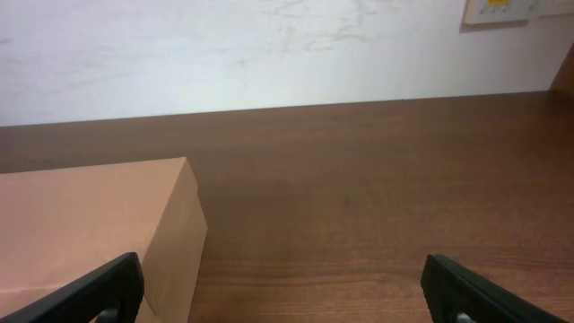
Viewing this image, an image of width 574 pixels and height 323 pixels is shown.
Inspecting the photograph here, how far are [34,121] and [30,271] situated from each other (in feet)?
2.05

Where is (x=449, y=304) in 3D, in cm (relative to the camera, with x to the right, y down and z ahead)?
(4.6, 4.0, 8.1)

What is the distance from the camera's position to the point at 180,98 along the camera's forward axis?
0.61 m

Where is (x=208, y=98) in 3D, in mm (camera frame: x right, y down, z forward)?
(-159, -130, 608)

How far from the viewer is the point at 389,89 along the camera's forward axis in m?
0.59

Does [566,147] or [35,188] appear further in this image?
[566,147]

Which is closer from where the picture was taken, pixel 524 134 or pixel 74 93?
pixel 524 134

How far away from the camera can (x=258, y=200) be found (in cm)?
38.0

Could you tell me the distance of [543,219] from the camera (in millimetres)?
318

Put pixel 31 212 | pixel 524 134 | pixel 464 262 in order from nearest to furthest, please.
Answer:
pixel 31 212, pixel 464 262, pixel 524 134

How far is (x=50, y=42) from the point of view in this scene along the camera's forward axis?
54.4cm

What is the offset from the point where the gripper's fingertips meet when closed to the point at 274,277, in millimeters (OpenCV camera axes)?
(-9, 80, 189)

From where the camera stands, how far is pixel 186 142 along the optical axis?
1.731 feet

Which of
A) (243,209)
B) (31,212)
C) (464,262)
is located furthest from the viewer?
(243,209)

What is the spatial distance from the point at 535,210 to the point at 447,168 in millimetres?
108

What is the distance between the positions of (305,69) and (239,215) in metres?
0.34

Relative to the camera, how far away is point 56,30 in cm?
53.2

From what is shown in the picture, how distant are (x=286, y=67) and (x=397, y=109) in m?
0.23

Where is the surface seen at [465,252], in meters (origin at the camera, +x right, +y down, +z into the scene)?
(0.183, 0.093, 0.290)

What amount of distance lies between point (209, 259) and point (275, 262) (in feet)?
0.23

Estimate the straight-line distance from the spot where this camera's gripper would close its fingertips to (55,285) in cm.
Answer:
15.7

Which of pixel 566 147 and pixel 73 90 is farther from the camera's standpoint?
pixel 73 90

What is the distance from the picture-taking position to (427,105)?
1.910 feet

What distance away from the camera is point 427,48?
21.56 inches

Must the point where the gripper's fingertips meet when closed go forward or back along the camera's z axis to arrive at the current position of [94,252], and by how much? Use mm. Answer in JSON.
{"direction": "forward", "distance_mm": 93}

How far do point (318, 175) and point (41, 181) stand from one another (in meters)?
0.31

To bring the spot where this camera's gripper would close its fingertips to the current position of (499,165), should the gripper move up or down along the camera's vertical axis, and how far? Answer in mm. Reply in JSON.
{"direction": "up", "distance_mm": 28}
